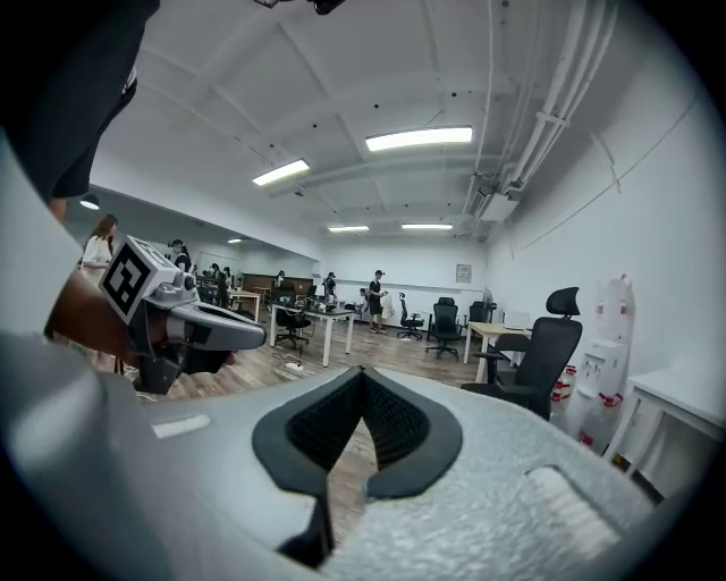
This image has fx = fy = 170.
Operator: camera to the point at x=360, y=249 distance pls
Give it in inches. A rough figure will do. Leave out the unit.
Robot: 230
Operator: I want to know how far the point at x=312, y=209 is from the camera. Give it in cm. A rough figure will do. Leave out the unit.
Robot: 473
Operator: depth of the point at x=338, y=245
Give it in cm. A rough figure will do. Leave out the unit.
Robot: 616
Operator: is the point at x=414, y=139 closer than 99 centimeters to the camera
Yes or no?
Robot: No.
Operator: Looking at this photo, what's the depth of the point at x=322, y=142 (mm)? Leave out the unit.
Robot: 2405
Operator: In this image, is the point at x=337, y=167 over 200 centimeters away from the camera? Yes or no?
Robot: Yes.
